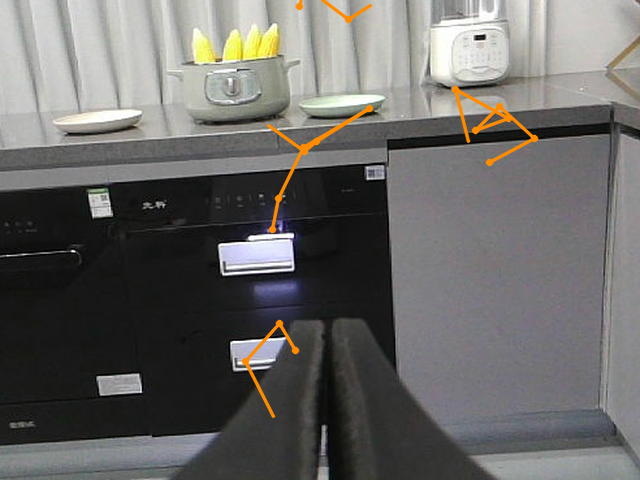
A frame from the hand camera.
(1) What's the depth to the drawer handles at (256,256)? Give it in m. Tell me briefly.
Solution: About 1.42 meters from the camera.
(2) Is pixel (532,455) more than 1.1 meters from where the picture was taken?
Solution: Yes
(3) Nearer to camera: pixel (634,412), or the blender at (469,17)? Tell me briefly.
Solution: Going with pixel (634,412).
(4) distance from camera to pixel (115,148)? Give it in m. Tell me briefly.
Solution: The camera is 1.33 meters from pixel (115,148).
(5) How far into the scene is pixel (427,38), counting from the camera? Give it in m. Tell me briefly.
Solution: The depth is 1.84 meters.
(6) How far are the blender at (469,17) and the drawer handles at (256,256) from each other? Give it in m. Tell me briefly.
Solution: ~0.88 meters
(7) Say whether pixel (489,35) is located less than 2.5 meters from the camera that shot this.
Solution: Yes
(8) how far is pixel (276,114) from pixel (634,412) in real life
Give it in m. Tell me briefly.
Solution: Somewhere around 1.00 meters.
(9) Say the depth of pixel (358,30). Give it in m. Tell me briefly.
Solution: Somewhere near 1.86 meters.
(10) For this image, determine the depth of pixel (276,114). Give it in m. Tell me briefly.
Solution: The camera is 1.49 meters from pixel (276,114).
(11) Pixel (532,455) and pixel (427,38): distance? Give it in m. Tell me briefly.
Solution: approx 1.14 meters
